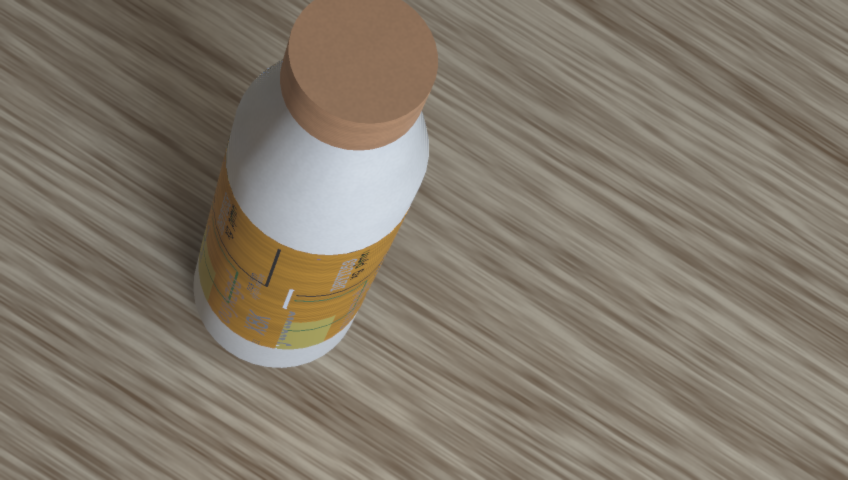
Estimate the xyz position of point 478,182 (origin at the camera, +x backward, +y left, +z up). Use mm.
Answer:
(-540, -15, 16)

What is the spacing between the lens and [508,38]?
558 millimetres

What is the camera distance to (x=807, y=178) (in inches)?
22.08

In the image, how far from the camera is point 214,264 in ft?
1.561

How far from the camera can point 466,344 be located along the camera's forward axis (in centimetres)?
52.2

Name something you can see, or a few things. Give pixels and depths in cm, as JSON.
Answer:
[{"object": "bottle", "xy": [316, 181], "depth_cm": 41.2}]

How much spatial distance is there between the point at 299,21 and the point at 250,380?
5.47 inches

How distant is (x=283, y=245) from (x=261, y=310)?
42mm

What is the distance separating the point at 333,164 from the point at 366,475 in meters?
0.122

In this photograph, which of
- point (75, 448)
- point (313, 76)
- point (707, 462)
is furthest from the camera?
point (707, 462)

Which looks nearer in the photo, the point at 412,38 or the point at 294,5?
the point at 412,38

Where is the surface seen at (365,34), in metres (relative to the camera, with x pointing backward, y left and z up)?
(-0.396, 0.012, 0.041)

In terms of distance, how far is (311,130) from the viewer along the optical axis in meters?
0.398

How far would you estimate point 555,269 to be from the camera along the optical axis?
535 millimetres

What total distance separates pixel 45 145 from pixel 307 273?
107 millimetres

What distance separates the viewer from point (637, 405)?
52.5 cm

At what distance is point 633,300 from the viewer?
21.11 inches

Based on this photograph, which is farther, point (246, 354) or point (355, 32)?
point (246, 354)
